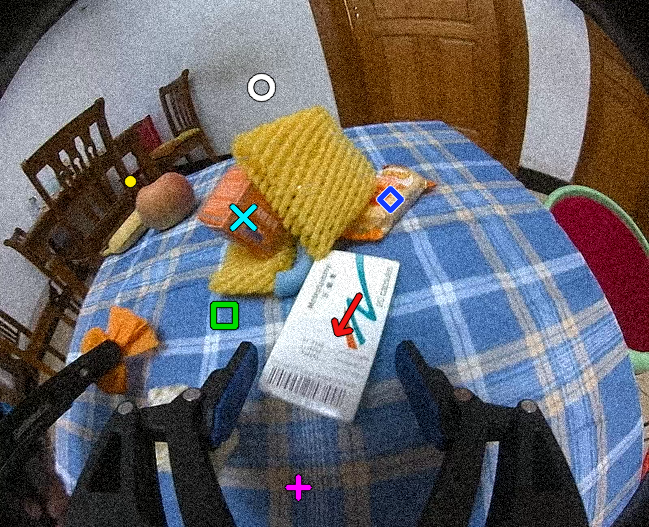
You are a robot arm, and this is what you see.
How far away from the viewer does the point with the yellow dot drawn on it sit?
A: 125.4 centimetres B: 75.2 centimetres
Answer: B
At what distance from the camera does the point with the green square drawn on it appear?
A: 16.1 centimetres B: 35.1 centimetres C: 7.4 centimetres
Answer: A
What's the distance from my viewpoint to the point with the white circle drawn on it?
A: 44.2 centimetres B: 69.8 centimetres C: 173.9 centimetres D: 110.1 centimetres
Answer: D
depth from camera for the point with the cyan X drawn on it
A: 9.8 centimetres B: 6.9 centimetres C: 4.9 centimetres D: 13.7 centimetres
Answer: D
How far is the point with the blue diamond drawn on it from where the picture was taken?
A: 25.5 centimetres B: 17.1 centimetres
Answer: B
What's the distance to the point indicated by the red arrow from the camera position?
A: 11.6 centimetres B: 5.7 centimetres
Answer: A
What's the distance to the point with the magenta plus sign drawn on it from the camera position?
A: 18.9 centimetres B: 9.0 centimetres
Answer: B
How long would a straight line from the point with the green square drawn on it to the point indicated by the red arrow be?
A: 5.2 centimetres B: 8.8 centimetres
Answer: B
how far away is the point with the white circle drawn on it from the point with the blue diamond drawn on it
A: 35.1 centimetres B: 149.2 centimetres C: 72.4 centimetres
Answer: B
